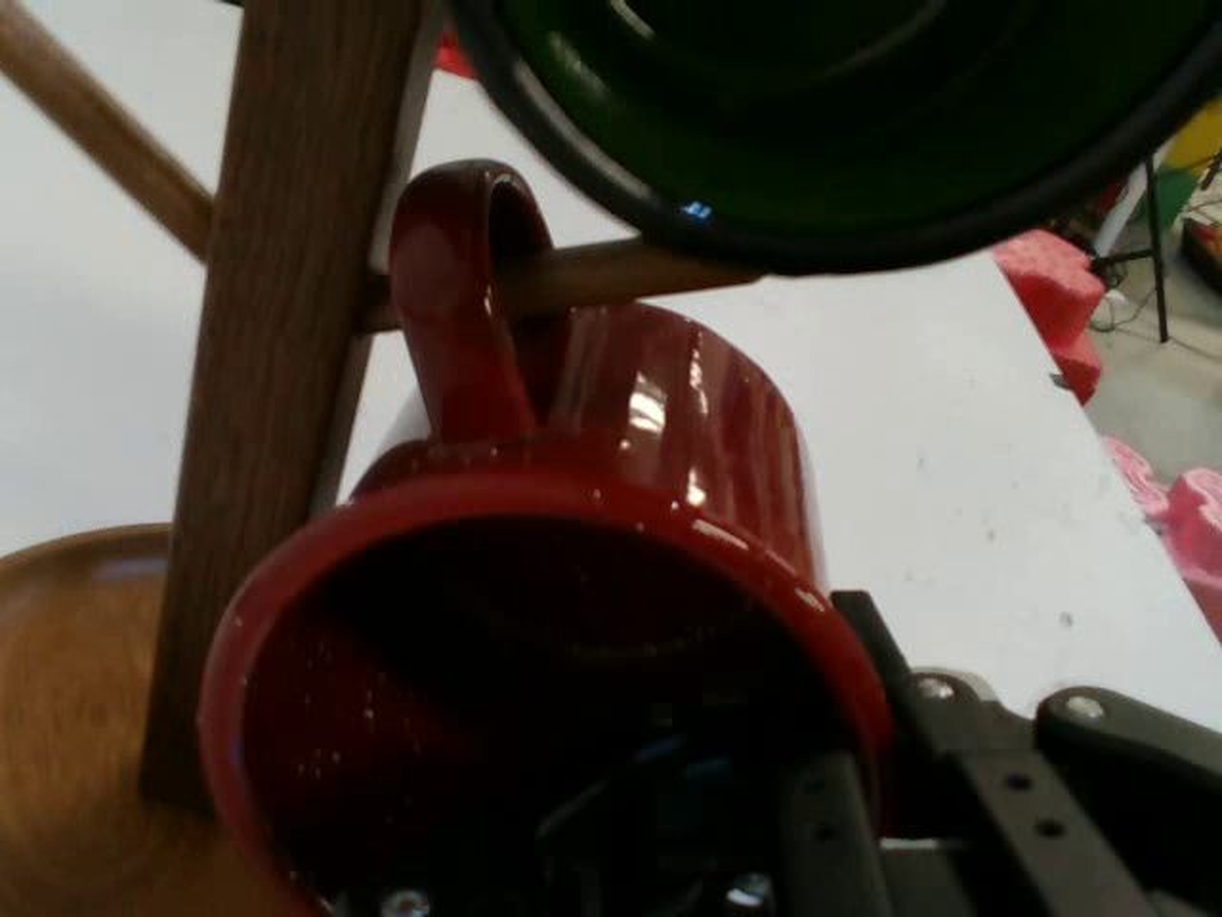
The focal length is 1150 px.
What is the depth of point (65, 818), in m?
0.24
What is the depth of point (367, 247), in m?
0.17
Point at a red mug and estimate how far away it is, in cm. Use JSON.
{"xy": [631, 440], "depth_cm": 13.8}
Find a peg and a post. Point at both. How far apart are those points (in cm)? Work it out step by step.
Peg: pixel (590, 279), depth: about 17.2 cm
Post: pixel (289, 287), depth: about 17.4 cm
Gap in the image plane: about 4.5 cm
Depth gap = 17.4 - 17.2 = 0.2 cm
Total distance = sqrt(gap in the image plane^2 + depth gap^2) = sqrt(4.5^2 + 0.2^2) = 4.5 cm
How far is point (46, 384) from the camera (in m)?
0.37
